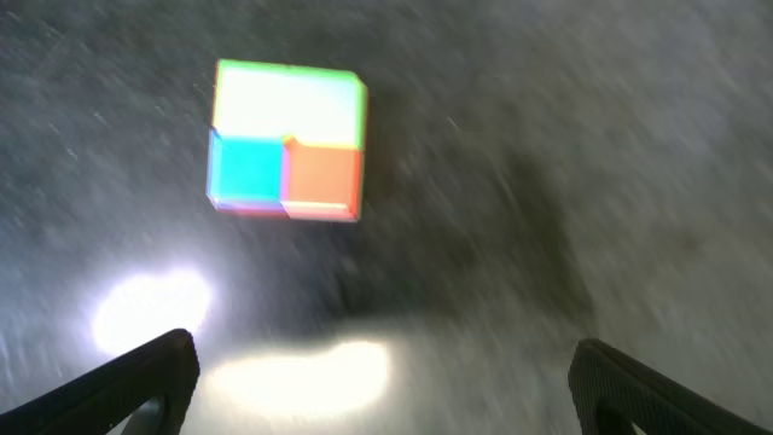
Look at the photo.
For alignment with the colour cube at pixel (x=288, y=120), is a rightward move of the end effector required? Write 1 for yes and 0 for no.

0

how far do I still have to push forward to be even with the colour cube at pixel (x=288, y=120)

Close to 0.065 m.

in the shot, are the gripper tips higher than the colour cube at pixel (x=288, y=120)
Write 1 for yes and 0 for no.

0.

